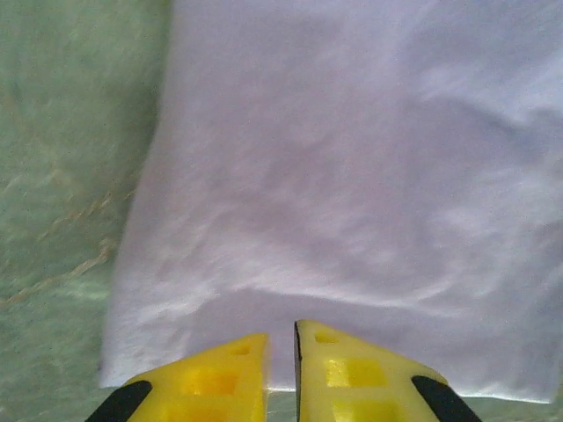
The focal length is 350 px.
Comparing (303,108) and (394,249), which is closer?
(303,108)

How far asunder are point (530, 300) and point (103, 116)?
243mm

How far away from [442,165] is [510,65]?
5.3cm

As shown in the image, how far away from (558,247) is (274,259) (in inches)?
6.91

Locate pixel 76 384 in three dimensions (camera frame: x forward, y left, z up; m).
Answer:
(0.137, 0.080, -0.069)

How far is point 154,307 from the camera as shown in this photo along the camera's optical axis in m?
0.14

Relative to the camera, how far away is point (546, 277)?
0.20 m

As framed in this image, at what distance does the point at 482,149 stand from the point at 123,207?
0.526 feet

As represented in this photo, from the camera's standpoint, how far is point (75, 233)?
0.12 metres

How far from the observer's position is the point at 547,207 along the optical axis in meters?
0.19

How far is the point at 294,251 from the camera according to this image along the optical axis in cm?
14.9

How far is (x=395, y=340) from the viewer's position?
17.7 cm

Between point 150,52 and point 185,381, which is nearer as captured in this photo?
point 185,381

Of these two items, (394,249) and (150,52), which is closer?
(150,52)

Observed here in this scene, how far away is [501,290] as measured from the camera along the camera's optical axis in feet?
0.64

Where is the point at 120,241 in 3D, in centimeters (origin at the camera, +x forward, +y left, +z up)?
(12.7, 5.8, -1.1)

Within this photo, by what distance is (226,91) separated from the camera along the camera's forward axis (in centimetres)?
12.3

